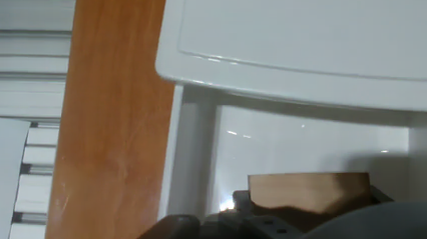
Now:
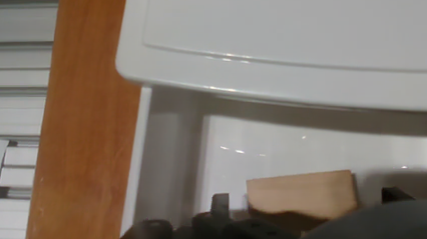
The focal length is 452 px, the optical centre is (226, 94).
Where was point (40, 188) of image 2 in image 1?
[61, 165]
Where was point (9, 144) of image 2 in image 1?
[31, 125]
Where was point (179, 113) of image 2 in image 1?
[199, 104]
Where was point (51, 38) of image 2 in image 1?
[68, 28]
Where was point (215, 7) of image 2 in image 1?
[238, 21]
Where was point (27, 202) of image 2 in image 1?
[49, 178]
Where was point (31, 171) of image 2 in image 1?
[52, 150]
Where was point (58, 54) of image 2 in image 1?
[76, 44]
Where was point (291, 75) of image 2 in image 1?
[299, 79]
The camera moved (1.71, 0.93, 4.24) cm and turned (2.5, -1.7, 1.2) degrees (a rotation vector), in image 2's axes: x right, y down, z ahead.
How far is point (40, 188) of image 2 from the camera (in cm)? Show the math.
Match in image 1: (61, 165)
Lens distortion: small
With the camera's turn undone = (61, 165) rotated by (-2.5, 1.7, -1.2) degrees = (77, 188)
Shift in x = 77 - 40 = 37 px
Pixels from centre = 77 - 226 = -149 px
Depth = (focal length * move right - pixels from centre * move ahead) / shift = (452 * 1.71 - (-149) * 4.24) / 37 = (772.92 - (-631.76)) / 37 = 1404.68 / 37 = 38.0 cm
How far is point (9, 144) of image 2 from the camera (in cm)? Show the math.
Match in image 1: (31, 125)
Lens distortion: small
With the camera's turn undone = (31, 125) rotated by (-2.5, 1.7, -1.2) degrees = (47, 148)
Shift in x = 47 - 9 = 38 px
Pixels from centre = 47 - 226 = -179 px
Depth = (focal length * move right - pixels from centre * move ahead) / shift = (452 * 1.71 - (-179) * 4.24) / 38 = (772.92 - (-758.96)) / 38 = 1531.88 / 38 = 40.3 cm
